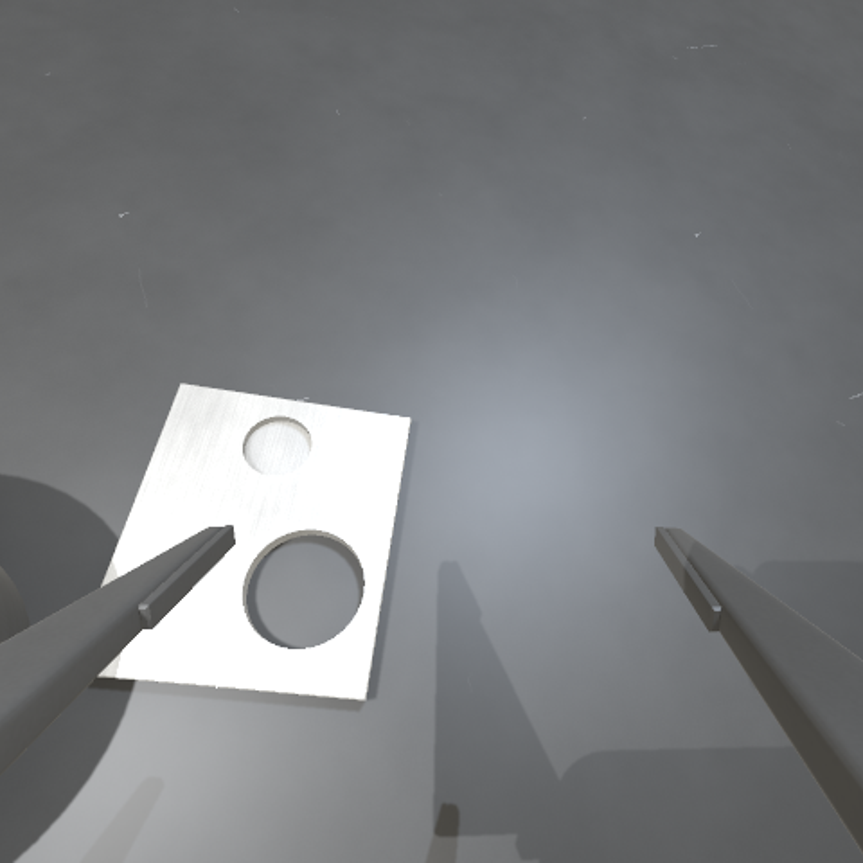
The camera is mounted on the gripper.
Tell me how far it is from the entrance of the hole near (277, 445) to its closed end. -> 0.2 in
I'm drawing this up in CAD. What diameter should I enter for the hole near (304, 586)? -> 1.9 in
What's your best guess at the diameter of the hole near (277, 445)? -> 1.2 in
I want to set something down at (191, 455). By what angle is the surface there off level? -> 0 degrees
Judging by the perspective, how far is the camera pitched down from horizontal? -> 63 degrees
